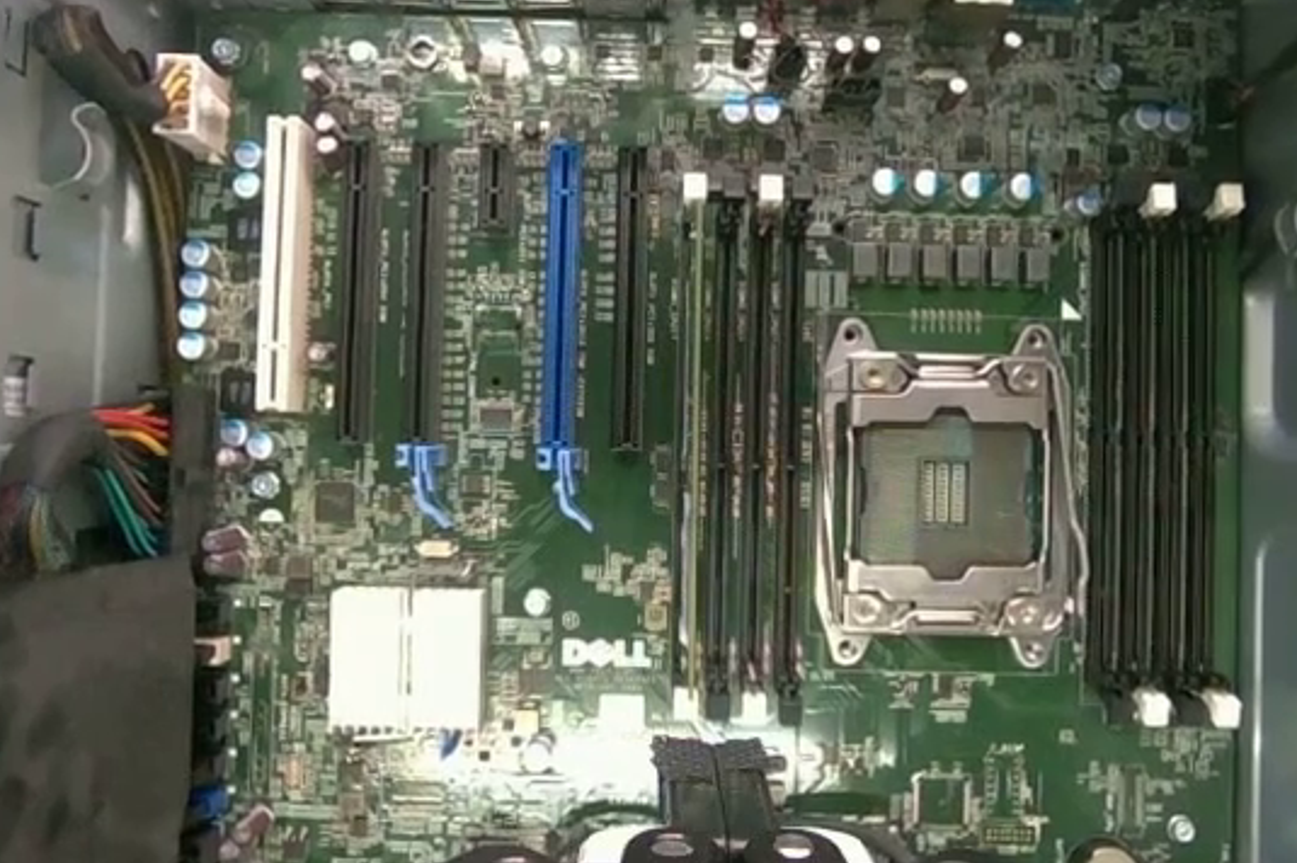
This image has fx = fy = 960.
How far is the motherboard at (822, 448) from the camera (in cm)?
29.2
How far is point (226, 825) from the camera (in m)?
0.286
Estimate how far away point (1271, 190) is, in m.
0.282
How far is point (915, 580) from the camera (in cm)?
28.5
